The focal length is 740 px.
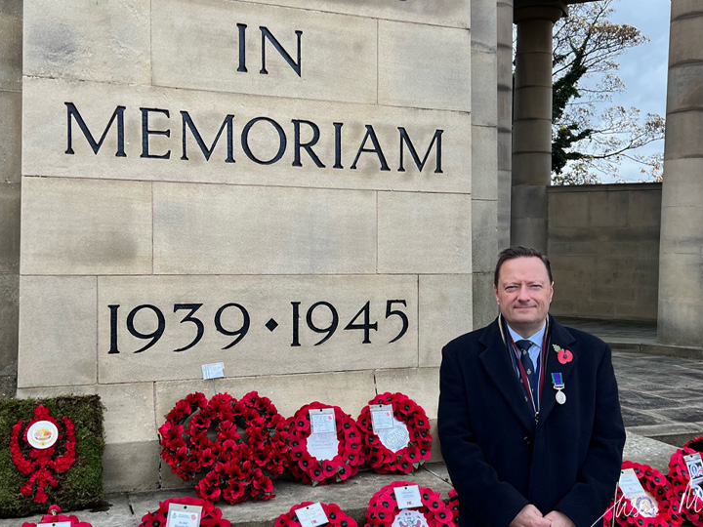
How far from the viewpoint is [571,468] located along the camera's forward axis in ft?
9.56

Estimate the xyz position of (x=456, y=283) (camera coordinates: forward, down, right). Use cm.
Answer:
(585, 16, 83)

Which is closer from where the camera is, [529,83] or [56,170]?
[56,170]

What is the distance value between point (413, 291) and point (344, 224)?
2.48 ft

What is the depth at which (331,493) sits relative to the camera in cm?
479

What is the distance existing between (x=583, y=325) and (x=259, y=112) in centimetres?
1273

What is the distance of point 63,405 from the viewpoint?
15.4 ft

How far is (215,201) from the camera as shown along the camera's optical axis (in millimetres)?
5213

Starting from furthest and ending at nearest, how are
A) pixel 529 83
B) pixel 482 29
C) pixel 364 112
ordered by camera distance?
pixel 529 83 > pixel 482 29 > pixel 364 112

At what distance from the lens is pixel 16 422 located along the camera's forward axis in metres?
4.53

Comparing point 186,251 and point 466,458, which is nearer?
point 466,458

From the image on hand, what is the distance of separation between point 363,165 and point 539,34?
583 inches

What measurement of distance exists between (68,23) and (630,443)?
5239 millimetres

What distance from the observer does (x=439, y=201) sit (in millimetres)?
5805

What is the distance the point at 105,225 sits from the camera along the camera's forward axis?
497cm

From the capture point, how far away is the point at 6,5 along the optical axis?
17.5 ft

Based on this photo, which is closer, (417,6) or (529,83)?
(417,6)

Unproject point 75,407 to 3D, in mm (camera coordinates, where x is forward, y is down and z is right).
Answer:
(4701, 902, -1727)

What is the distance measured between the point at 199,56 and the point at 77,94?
2.80 ft

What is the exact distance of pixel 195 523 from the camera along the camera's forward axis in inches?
156

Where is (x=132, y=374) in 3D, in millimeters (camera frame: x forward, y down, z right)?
(5050, 747, -1477)

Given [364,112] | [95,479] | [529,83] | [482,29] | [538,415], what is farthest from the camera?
[529,83]

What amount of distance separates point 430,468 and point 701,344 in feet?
29.3
